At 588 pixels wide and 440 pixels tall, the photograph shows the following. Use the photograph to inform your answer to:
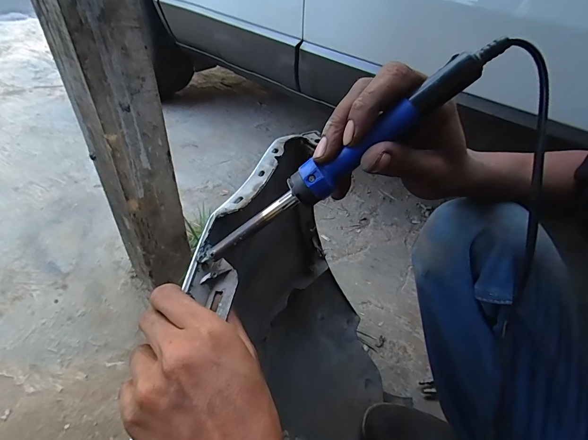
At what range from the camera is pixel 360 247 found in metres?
0.91

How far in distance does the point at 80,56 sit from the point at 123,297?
50.9cm

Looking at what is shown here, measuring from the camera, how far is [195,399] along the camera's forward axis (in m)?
0.17

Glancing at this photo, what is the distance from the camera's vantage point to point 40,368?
608 mm

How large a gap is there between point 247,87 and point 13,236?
3.883ft

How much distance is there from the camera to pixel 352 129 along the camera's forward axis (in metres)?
0.20

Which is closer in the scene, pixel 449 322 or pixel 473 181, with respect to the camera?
pixel 473 181

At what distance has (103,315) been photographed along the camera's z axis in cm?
67.8

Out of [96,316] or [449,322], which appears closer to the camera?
[449,322]

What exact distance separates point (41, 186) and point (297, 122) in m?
0.90

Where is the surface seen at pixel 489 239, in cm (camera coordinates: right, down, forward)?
(18.6, 1.9, 30.2)

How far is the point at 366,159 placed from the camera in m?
0.19

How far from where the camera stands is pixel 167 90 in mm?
1540

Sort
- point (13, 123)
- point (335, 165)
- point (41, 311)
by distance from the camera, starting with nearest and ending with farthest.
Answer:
point (335, 165) < point (41, 311) < point (13, 123)

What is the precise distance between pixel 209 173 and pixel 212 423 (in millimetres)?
942

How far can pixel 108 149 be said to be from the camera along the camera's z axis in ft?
1.51

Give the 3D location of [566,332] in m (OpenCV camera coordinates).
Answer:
(0.276, 0.114, 0.322)

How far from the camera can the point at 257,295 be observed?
0.51m

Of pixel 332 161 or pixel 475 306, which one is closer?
pixel 332 161

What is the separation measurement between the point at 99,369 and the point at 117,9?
61.9 cm

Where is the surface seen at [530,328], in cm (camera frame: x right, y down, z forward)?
(23.8, 10.9, 31.9)

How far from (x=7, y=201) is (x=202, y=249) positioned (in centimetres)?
97.4

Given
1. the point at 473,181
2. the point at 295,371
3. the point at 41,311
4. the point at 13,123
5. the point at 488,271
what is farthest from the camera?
the point at 13,123
